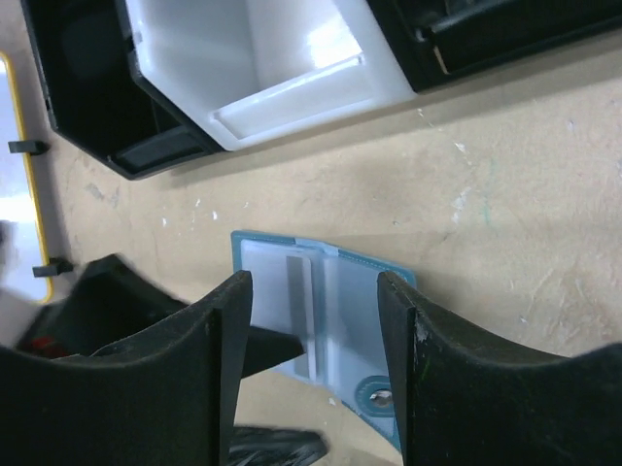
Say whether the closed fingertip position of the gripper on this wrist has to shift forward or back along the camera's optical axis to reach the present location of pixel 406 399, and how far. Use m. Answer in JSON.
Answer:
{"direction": "back", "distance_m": 0.046}

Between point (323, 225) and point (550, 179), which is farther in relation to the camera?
point (323, 225)

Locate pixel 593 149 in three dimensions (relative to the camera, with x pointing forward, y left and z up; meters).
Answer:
(0.155, -0.113, 0.037)

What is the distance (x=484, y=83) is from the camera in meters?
0.173

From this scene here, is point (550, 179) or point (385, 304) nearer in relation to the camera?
point (385, 304)

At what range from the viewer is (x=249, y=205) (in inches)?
10.89

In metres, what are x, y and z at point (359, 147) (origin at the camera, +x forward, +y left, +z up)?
(0.216, -0.024, 0.052)

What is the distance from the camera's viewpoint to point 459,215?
0.192m

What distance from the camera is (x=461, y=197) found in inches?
7.46

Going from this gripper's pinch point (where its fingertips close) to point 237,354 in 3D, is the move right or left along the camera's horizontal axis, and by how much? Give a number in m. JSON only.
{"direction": "left", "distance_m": 0.024}

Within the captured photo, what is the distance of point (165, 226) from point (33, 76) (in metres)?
0.285

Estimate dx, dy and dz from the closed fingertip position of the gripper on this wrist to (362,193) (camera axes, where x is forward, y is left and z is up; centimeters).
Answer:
(7.2, -2.7, 4.2)

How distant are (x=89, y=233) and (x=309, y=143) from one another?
33.0 centimetres

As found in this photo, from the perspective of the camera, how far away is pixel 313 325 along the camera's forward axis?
9.67 inches

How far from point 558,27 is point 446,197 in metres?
0.085

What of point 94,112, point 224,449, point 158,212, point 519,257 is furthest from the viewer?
point 158,212

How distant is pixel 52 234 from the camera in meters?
0.497

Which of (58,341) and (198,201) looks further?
(198,201)

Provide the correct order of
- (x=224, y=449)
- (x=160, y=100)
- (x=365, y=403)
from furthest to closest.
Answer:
(x=365, y=403), (x=160, y=100), (x=224, y=449)

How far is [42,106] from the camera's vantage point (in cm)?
44.8

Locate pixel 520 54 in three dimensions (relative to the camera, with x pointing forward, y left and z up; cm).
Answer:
(13.8, -7.4, 6.7)

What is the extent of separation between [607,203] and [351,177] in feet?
0.403

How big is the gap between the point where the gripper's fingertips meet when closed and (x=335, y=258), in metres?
0.079

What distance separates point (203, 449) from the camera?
0.285ft

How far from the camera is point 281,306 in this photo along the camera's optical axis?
260mm

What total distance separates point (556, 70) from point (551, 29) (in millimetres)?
35

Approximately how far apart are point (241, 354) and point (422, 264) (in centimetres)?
11.9
